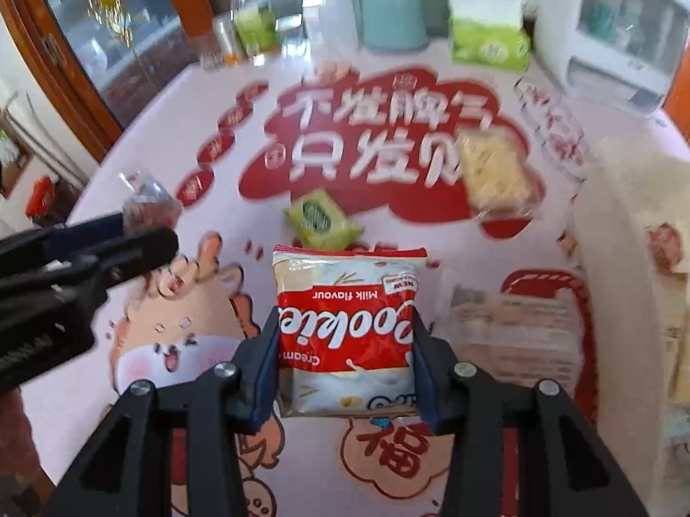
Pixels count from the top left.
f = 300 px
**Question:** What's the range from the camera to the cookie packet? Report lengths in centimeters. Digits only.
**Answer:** 9.9

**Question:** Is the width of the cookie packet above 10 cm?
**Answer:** No.

